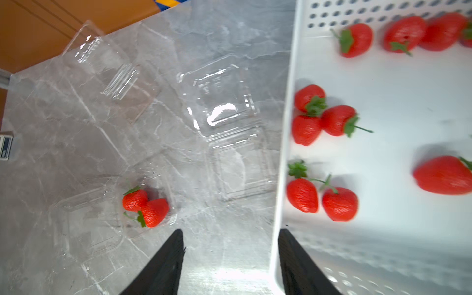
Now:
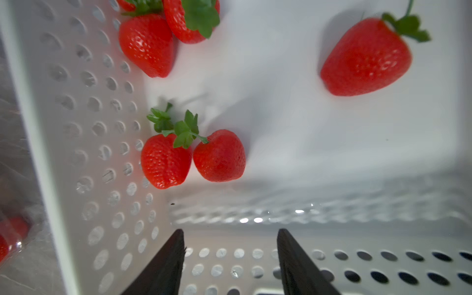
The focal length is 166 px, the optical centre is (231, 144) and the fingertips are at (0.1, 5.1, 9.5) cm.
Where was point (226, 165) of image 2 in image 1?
[346, 211]
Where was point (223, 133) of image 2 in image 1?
[348, 191]
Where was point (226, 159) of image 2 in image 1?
[348, 207]
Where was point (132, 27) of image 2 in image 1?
[308, 122]
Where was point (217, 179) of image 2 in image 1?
[336, 218]
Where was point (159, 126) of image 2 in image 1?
[293, 172]
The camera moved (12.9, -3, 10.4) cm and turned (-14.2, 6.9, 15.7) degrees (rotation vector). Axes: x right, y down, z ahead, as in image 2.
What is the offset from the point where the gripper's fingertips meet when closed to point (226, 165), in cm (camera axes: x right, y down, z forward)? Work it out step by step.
In image 1: (346, 211)
Lens distortion: small
Corrected for the turn = (346, 211) rotated by (14.2, -6.9, -15.7) degrees = (321, 137)
Parallax in x = 321 - 226 = 95 px
Pixels from centre = 321 - 231 = 90 px
Depth = (focal length · move right - pixels from centre · move ahead) / parallax = (166 · 12.9 - 90 · 10.4) / 95 = (2141.4 - 936) / 95 = 1205.4 / 95 = 12.7 cm
Right of the camera = (x - centre x) · depth / focal length = (226 - 231) · 12.7 / 166 = -0.4 cm
Down from the camera = (y - centre y) · depth / focal length = (165 - 144) · 12.7 / 166 = 1.6 cm
Offset = (right, down, depth) - fingertips = (-0.4, 1.6, 12.7) - (0.1, 5.1, 9.5) = (-0.5, -3.5, 3.2) cm
Between the fingers? no
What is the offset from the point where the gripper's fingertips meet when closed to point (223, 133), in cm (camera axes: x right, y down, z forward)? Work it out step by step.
In image 1: (348, 191)
Lens distortion: small
Corrected for the turn = (348, 191) rotated by (14.2, -6.9, -15.7) degrees = (321, 120)
Parallax in x = 321 - 223 = 98 px
Pixels from centre = 321 - 231 = 90 px
Depth = (focal length · move right - pixels from centre · move ahead) / parallax = (166 · 12.9 - 90 · 10.4) / 98 = (2141.4 - 936) / 98 = 1205.4 / 98 = 12.3 cm
Right of the camera = (x - centre x) · depth / focal length = (223 - 231) · 12.3 / 166 = -0.6 cm
Down from the camera = (y - centre y) · depth / focal length = (133 - 144) · 12.3 / 166 = -0.8 cm
Offset = (right, down, depth) - fingertips = (-0.6, -0.8, 12.3) - (0.1, 5.1, 9.5) = (-0.7, -5.9, 2.8) cm
Between the fingers? no
